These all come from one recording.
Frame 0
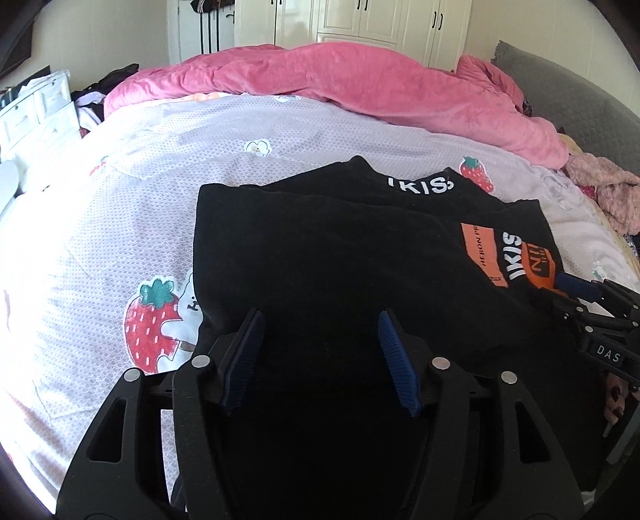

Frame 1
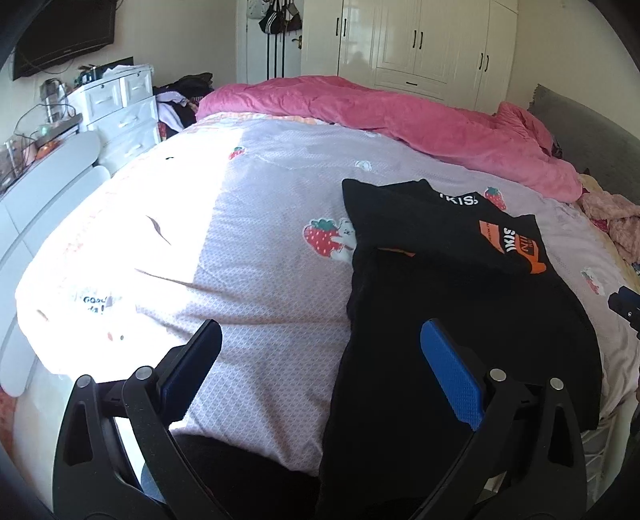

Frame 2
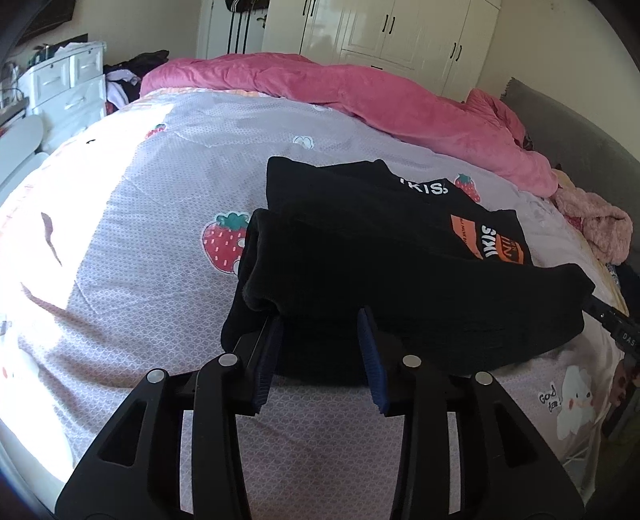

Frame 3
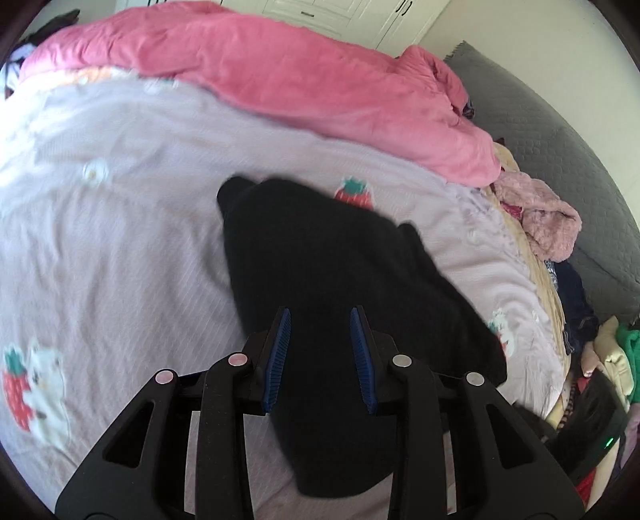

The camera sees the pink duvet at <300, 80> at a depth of 30 cm.
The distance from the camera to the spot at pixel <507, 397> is 25 cm.
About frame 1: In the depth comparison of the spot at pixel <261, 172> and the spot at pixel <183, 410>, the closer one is the spot at pixel <183, 410>.
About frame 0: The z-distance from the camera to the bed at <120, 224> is 19 cm.
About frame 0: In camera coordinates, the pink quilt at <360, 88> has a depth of 39 cm.
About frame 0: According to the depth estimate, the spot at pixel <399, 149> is 31 cm from the camera.
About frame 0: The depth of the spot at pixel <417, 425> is 10 cm.
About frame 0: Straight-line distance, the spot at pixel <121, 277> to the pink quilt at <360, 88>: 47 cm.
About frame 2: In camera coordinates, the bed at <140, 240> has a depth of 18 cm.
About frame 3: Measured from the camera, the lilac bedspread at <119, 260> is 16 cm away.
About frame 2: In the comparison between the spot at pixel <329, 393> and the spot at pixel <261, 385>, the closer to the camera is the spot at pixel <261, 385>.
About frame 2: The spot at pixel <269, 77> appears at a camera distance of 54 cm.
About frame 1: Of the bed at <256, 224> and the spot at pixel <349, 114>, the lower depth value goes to the bed at <256, 224>.
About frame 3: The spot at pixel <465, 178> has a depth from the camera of 49 cm.
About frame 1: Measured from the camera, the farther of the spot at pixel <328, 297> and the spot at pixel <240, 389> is the spot at pixel <328, 297>.
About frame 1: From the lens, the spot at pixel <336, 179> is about 42 cm away.
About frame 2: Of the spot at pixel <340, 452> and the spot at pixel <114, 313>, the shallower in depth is the spot at pixel <340, 452>.
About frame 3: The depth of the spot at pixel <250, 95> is 30 cm.
